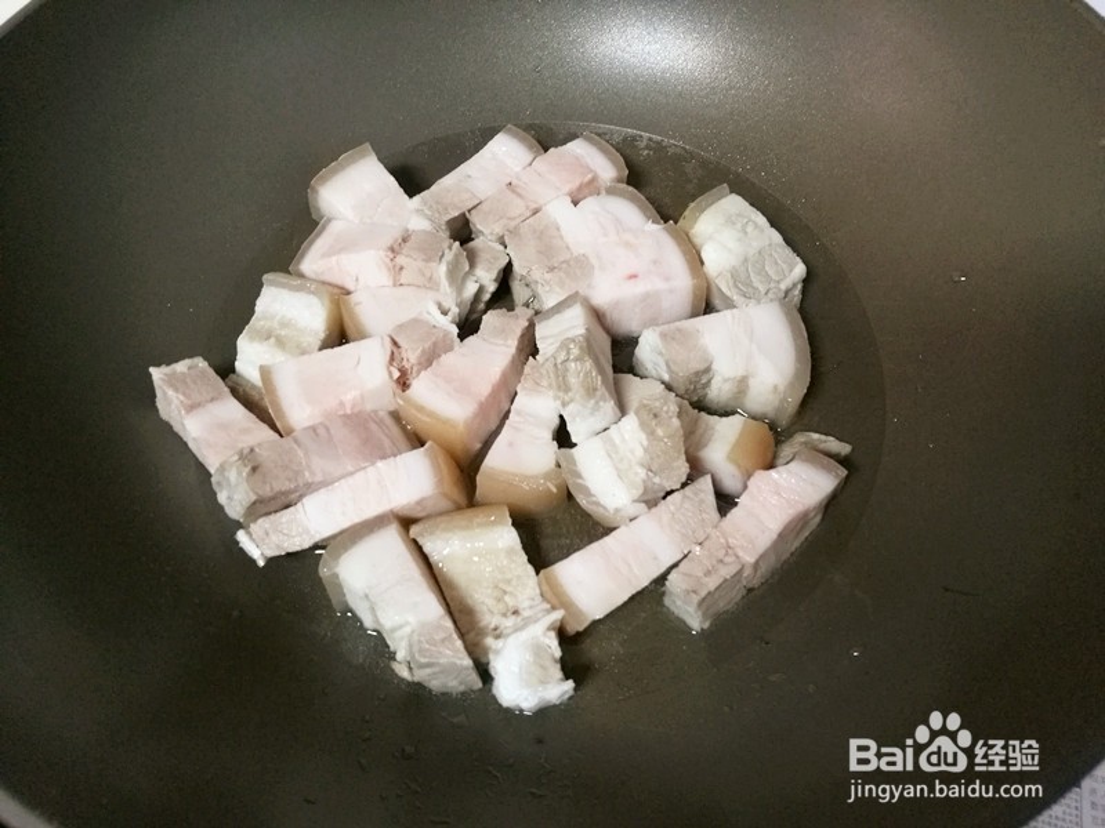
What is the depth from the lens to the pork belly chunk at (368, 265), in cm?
27.7
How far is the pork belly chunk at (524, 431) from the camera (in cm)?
25.1
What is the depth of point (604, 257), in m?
0.26
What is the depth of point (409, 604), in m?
0.21
